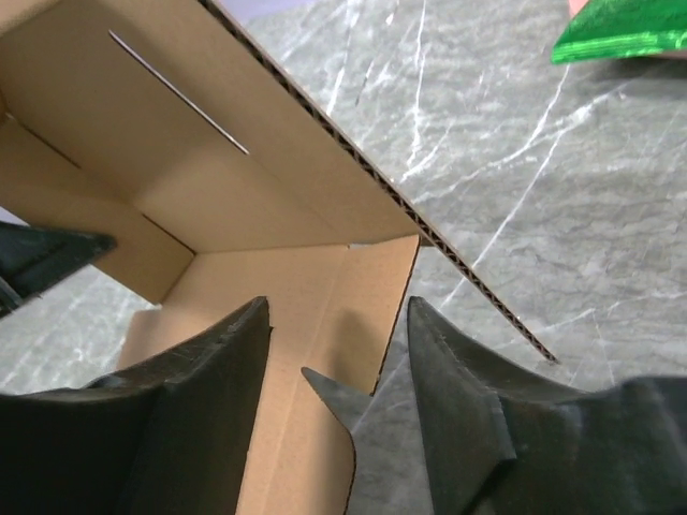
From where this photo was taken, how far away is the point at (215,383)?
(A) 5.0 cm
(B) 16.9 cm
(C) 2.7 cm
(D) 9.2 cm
D
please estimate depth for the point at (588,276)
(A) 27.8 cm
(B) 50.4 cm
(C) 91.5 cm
A
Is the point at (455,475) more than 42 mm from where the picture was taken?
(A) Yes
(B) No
A
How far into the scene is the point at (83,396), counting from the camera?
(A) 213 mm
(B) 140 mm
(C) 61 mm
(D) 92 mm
C
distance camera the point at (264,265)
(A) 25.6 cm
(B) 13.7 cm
A
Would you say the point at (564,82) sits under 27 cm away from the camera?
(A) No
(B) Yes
A
